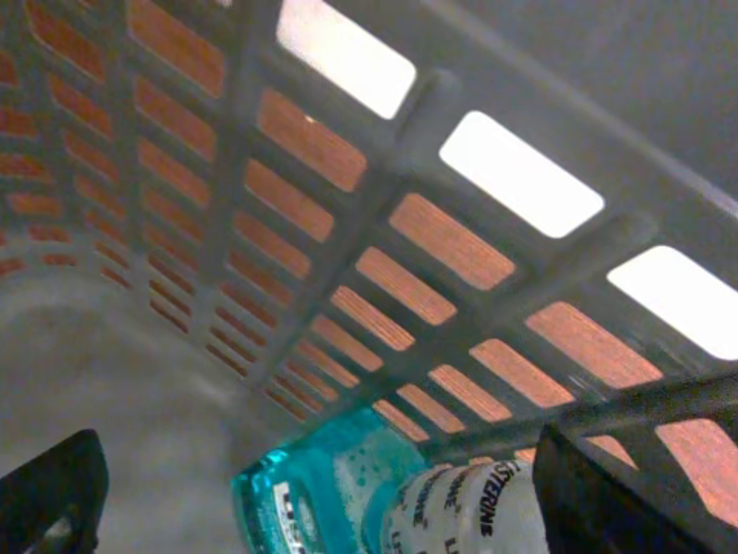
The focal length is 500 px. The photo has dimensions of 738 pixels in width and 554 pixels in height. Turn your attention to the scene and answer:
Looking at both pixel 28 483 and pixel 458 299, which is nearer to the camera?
pixel 28 483

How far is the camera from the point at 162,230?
0.17 metres

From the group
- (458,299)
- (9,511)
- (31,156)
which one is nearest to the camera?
(9,511)

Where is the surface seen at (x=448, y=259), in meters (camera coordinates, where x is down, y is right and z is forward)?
(-0.004, 0.016, 0.106)

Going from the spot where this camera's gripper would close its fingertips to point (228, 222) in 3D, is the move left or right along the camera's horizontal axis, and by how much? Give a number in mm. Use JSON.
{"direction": "left", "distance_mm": 32}

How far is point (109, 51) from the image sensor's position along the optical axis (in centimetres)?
11.7

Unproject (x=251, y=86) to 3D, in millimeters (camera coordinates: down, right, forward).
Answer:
(-39, -24, 101)

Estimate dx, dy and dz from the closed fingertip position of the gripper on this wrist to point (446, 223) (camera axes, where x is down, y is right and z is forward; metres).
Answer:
(-0.044, 0.025, 0.005)

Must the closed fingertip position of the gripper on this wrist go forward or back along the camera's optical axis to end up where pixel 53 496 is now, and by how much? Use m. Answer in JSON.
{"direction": "back", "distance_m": 0.022}

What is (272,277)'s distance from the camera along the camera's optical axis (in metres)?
0.15

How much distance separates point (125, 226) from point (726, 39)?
0.611 ft

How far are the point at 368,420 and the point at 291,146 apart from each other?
117mm

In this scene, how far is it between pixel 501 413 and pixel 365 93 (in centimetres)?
9.3

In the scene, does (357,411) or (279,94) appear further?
(357,411)

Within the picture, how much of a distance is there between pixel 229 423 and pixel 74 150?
147 mm

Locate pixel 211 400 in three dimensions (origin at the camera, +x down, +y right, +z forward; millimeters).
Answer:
(62, -80, 245)

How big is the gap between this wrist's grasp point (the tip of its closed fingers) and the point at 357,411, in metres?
0.10

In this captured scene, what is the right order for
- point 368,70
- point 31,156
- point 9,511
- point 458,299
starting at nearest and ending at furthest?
point 9,511
point 368,70
point 458,299
point 31,156

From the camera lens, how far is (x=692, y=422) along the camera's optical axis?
0.319 ft

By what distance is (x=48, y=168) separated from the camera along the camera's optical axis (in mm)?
173

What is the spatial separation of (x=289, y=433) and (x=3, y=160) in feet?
0.56

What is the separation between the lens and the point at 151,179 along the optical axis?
149 millimetres

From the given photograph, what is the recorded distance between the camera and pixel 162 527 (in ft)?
0.72

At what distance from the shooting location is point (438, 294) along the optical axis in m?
0.12

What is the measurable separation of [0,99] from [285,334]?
0.12m

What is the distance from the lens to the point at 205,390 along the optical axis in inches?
9.68

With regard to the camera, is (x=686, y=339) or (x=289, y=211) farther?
(x=289, y=211)
